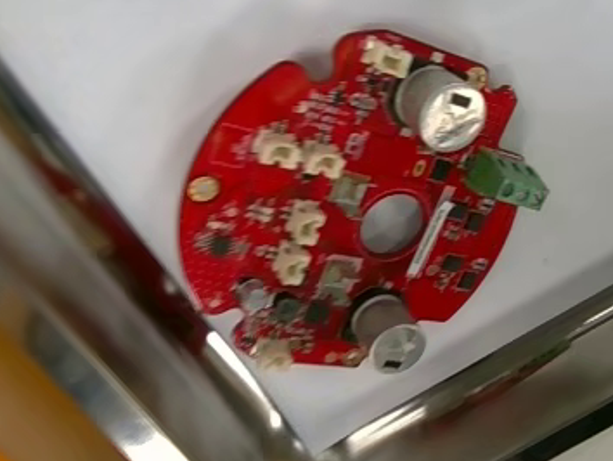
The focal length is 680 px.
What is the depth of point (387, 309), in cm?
18.0
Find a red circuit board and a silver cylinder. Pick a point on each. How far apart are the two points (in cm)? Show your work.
Red circuit board: at (232, 219), depth ≈ 15.8 cm
Silver cylinder: at (385, 331), depth ≈ 17.2 cm
Gap across the image ≈ 4.5 cm
Depth gap = 17.2 − 15.8 = 1.4 cm
Distance = √(gap across the image² + depth gap²) = √(4.5² + 1.4²) = 4.7 cm
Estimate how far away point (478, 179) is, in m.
0.172
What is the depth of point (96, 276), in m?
0.158
